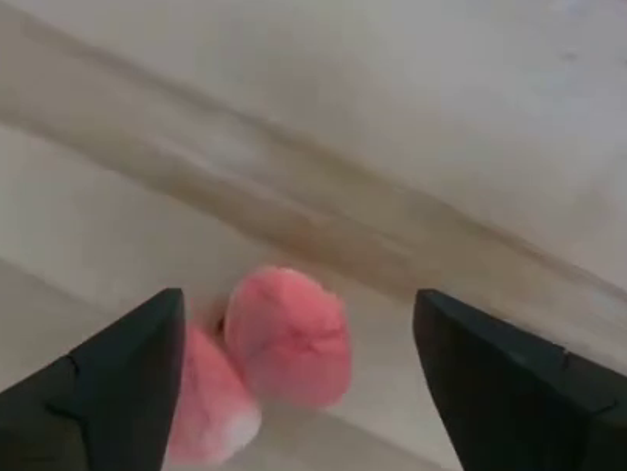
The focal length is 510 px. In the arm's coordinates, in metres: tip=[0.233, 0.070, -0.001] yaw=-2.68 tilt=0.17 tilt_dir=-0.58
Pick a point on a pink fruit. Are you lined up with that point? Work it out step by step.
Pink fruit: at (276, 352)
Going straight down, the gripper lands at: (313, 308)
Gap right in the image ≈ -0.008 m
Gap up in the image ≈ -0.009 m
Image right, in the arm's axes = (cos(yaw), sin(yaw)) = (cos(-2.68), sin(-2.68)) = (-0.895, -0.445)
Image up, in the arm's axes = (-sin(yaw), cos(yaw)) = (0.445, -0.895)
Move = gap right * image right + gap up * image up = -0.008 * (-0.895, -0.445) + (-0.009) * (0.445, -0.895) = (0.003, 0.012) m
New position = tip + move = (0.233, 0.070) + (0.003, 0.012) = (0.236, 0.082) m
Length of the move = sqrt(0.003^2 + 0.012^2) = 0.012 m
Lined up (within 0.02 m)? 0.012 < 0.02, so yes
